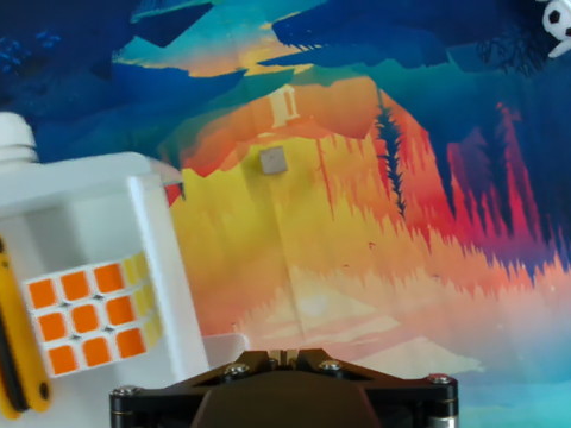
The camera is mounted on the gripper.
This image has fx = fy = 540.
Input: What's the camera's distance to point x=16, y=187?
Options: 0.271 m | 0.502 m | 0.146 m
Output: 0.271 m
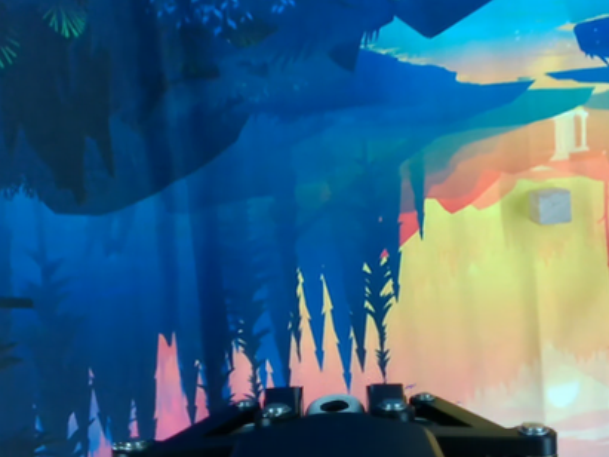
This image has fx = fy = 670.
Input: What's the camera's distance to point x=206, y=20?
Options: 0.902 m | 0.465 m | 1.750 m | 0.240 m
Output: 0.465 m
